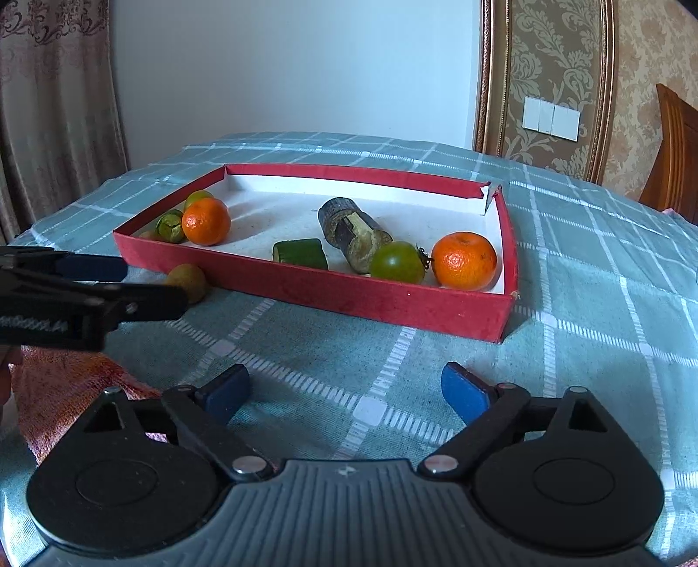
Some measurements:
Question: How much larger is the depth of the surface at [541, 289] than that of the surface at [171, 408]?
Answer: 5.7 inches

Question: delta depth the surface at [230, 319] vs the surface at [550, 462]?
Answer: 5.7 inches

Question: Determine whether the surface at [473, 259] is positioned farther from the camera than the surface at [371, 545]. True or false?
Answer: True

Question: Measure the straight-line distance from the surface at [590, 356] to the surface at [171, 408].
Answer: 8.6 inches

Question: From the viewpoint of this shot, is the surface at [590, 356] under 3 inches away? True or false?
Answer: False

